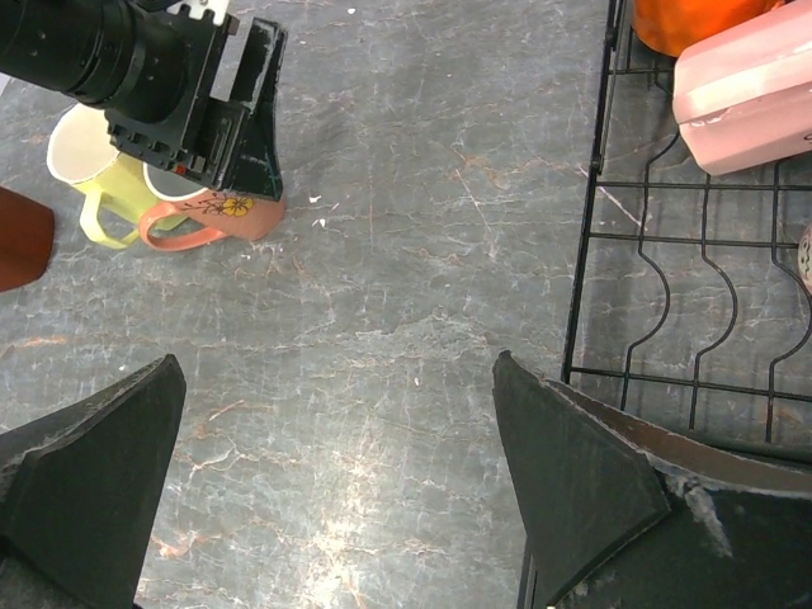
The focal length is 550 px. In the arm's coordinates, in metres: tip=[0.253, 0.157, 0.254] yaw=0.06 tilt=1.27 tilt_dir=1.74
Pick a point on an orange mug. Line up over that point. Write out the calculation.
Orange mug: at (675, 24)
Going straight down, the gripper lands at: (469, 454)
Error right in the picture ≈ 0.163 m
Error up in the picture ≈ 0.258 m
Picture right, in the arm's axes = (cos(yaw), sin(yaw)) = (cos(0.06), sin(0.06)) = (0.998, 0.060)
Picture up, in the arm's axes = (-sin(yaw), cos(yaw)) = (-0.060, 0.998)
Move = error right × picture right + error up × picture up = 0.163 × (0.998, 0.060) + 0.258 × (-0.060, 0.998) = (0.147, 0.267) m
Goal = tip + move = (0.253, 0.157) + (0.147, 0.267) = (0.400, 0.424) m
Distance to move = √(0.147² + 0.267²) = 0.305 m
Lined up before moving (within 0.02 m)? 0.305 ≥ 0.02, so no
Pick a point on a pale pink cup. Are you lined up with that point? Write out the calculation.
Pale pink cup: at (780, 79)
Going straight down, the gripper lands at: (469, 454)
Error right in the picture ≈ 0.180 m
Error up in the picture ≈ 0.160 m
Picture right, in the arm's axes = (cos(yaw), sin(yaw)) = (cos(0.06), sin(0.06)) = (0.998, 0.060)
Picture up, in the arm's axes = (-sin(yaw), cos(yaw)) = (-0.060, 0.998)
Move = error right × picture right + error up × picture up = 0.180 × (0.998, 0.060) + 0.160 × (-0.060, 0.998) = (0.170, 0.170) m
Goal = tip + move = (0.253, 0.157) + (0.170, 0.170) = (0.423, 0.327) m
Distance to move = √(0.170² + 0.170²) = 0.240 m
Lined up (within 0.02 m)? 0.240 ≥ 0.02, so no
